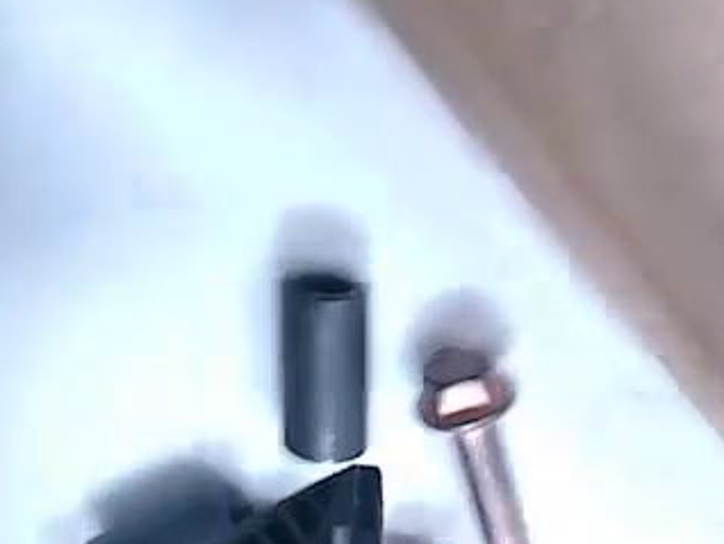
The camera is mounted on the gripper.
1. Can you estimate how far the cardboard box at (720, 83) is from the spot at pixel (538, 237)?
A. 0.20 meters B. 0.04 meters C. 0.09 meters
B.
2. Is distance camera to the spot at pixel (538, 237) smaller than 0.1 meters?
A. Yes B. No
B.
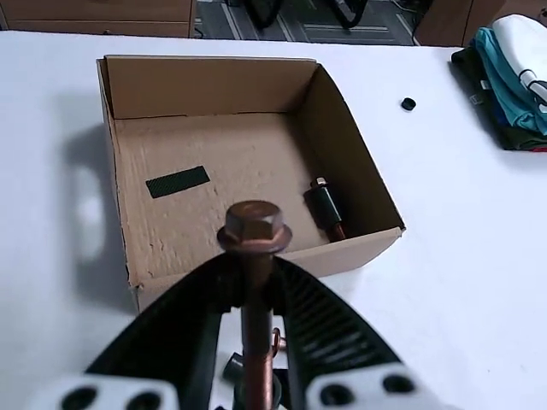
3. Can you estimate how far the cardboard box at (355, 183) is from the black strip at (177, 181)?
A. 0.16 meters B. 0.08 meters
A.
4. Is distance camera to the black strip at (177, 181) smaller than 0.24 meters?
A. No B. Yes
A.
